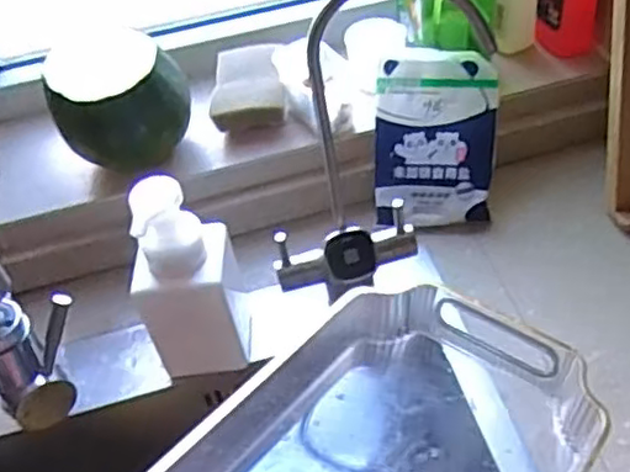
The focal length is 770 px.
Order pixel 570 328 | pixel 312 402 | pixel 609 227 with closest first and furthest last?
pixel 312 402, pixel 570 328, pixel 609 227

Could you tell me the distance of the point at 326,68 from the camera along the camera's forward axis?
28.45 inches

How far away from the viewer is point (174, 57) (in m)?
0.724

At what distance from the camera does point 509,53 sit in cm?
76.3

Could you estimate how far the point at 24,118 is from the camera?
2.646 ft

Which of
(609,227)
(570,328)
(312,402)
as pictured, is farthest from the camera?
(609,227)

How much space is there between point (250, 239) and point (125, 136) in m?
0.158

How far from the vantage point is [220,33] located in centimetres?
76.3

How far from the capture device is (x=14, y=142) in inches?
30.73

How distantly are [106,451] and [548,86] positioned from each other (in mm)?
535

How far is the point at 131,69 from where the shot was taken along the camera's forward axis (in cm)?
65.5

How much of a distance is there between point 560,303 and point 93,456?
0.423 m

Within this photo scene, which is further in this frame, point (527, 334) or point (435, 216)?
point (435, 216)

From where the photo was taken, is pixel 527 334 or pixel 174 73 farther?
pixel 174 73

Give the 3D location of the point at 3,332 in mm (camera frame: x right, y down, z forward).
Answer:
(-136, 42, 349)

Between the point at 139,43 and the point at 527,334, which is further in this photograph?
the point at 139,43

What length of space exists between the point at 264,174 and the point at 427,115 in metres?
0.163

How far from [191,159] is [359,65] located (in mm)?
183

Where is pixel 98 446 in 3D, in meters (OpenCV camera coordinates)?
(-0.187, 0.182, 0.685)

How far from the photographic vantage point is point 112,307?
2.422 ft

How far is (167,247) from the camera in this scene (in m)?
0.562

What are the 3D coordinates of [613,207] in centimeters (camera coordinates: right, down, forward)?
(27.4, -2.6, 69.0)

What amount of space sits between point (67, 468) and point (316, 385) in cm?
26.9
